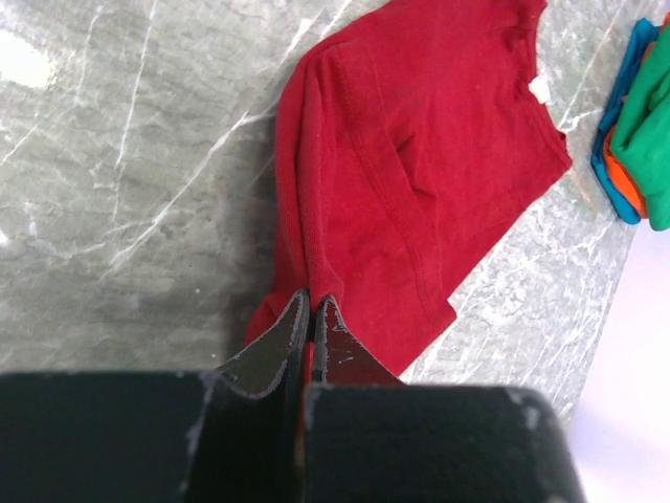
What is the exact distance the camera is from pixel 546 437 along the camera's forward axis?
3.1 cm

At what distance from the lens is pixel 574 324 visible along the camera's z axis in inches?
24.78

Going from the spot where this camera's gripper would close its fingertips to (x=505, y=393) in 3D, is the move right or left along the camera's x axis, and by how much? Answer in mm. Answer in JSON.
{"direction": "right", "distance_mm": 20}

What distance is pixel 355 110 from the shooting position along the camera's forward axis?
0.27 m

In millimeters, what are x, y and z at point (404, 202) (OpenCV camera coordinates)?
(54, -39, 314)

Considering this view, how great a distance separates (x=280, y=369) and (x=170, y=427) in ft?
0.17

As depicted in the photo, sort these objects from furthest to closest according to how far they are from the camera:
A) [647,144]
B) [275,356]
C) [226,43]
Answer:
[647,144] → [226,43] → [275,356]

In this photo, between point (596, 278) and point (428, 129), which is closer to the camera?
point (428, 129)

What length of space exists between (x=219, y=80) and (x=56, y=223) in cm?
11.0

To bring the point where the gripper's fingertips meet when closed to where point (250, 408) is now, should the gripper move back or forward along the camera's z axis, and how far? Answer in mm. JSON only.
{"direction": "back", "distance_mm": 106}

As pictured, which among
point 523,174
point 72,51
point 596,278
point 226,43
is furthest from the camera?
point 596,278

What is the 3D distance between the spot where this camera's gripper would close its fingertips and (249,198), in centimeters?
12.0

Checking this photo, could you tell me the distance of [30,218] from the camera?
182 mm

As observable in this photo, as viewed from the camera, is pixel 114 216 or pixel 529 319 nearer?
pixel 114 216

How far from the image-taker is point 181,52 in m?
0.21

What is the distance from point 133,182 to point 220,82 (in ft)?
0.24

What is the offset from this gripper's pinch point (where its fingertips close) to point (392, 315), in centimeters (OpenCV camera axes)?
(5.4, 3.3, 18.5)

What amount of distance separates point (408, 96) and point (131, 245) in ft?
0.69

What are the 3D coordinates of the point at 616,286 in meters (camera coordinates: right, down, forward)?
(0.507, 0.058, 0.727)

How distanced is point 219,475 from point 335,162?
247 millimetres

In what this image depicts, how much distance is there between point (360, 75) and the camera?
0.861 ft

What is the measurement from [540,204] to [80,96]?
46.8 centimetres

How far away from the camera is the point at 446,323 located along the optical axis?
1.226 ft

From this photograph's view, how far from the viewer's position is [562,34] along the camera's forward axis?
0.44m

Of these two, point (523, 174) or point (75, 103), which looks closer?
point (75, 103)

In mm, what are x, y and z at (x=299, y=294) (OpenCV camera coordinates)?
(-12, 14, 144)

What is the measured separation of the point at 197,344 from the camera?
24.5 centimetres
